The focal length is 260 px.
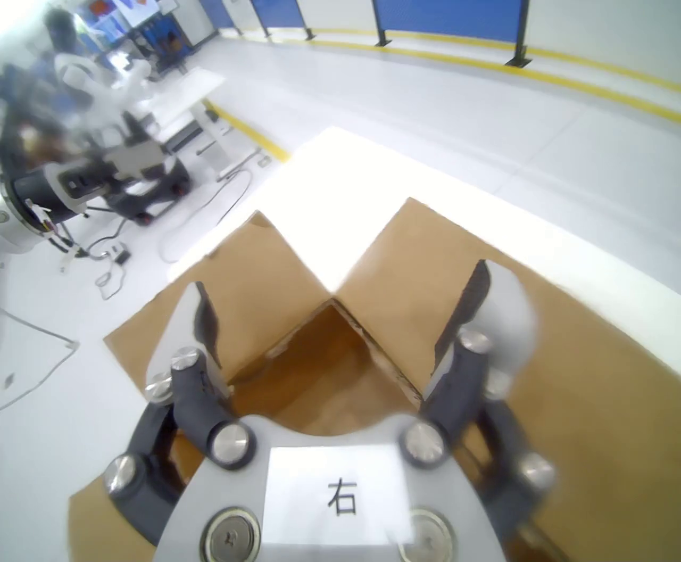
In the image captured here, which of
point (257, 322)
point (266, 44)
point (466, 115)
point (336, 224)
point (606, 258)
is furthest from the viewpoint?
point (266, 44)

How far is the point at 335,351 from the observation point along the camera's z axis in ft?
1.25

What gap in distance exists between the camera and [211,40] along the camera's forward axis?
463.7cm

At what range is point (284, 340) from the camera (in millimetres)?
265

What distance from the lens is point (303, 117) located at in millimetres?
2369

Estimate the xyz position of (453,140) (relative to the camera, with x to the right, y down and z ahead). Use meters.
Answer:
(0.770, -0.850, 1.601)

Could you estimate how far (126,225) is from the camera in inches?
93.00

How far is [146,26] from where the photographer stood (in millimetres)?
3723

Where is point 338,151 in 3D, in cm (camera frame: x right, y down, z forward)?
(1.1, -29.9, 62.6)

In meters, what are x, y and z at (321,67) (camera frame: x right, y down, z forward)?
(-0.137, -2.287, 2.750)

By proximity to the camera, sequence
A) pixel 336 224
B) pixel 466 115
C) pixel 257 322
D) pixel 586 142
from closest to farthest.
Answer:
pixel 257 322
pixel 336 224
pixel 586 142
pixel 466 115

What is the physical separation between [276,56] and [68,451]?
456.4 centimetres

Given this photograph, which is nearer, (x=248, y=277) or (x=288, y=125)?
(x=248, y=277)

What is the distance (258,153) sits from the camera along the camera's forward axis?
2.23 m

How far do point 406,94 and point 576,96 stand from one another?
1135mm

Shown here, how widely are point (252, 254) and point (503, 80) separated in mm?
2338

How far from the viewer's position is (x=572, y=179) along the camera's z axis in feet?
3.93

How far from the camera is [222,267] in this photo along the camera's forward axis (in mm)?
274

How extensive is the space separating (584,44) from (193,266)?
251.0 centimetres

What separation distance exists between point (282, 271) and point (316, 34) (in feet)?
13.90

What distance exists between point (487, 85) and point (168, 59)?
5131mm

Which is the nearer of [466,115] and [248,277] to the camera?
[248,277]

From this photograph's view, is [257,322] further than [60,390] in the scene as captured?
No
